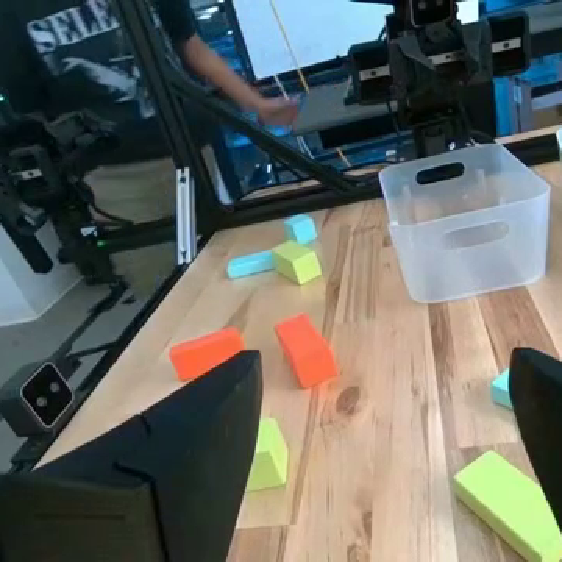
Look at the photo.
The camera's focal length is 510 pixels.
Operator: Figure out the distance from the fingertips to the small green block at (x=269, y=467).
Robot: Approximately 23.1 cm
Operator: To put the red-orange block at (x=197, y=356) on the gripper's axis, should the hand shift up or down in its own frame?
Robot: Down
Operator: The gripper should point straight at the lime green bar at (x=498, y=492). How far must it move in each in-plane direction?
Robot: Right 6.9 cm and down 13.8 cm
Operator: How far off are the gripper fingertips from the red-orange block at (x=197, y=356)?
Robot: Approximately 36.1 cm
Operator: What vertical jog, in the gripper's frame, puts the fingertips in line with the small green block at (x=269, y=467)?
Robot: Down 16.1 cm
